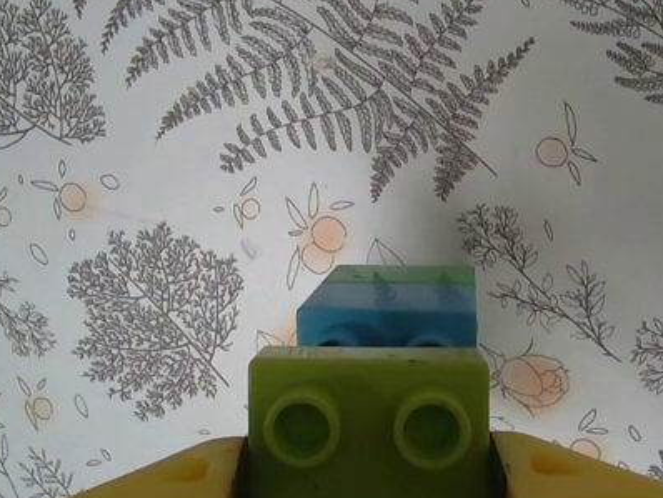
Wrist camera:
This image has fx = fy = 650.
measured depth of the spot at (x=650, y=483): 7.3 centimetres
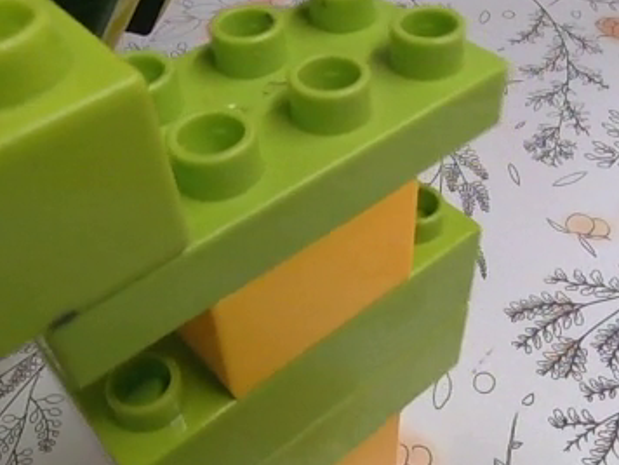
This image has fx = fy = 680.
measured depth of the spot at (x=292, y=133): 7.1 centimetres
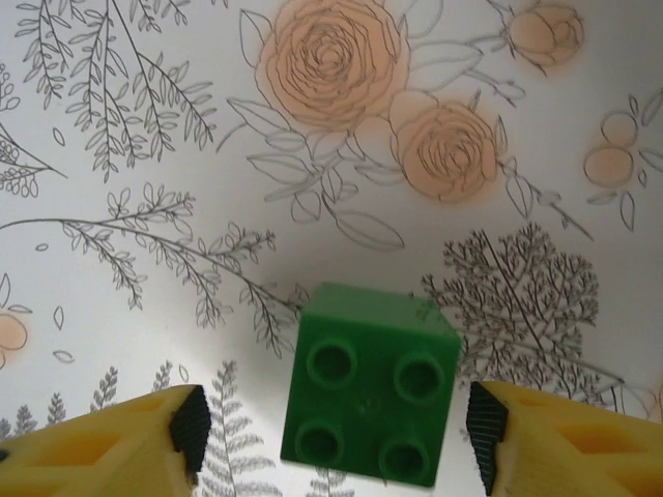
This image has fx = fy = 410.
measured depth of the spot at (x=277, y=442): 12.1 centimetres
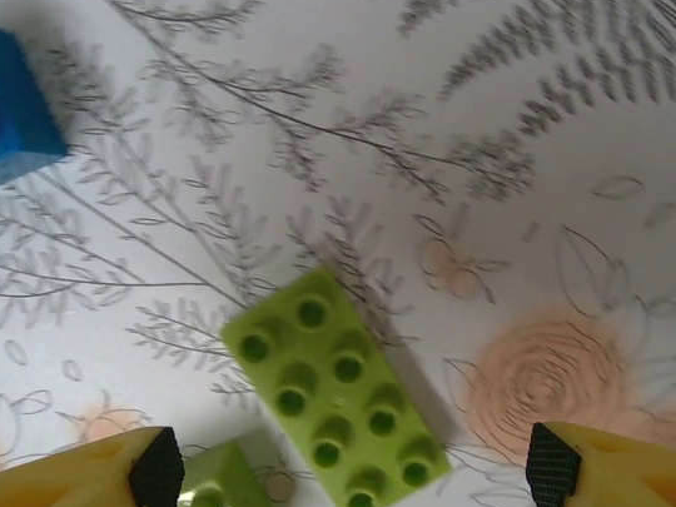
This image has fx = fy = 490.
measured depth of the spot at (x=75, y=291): 13.0 centimetres
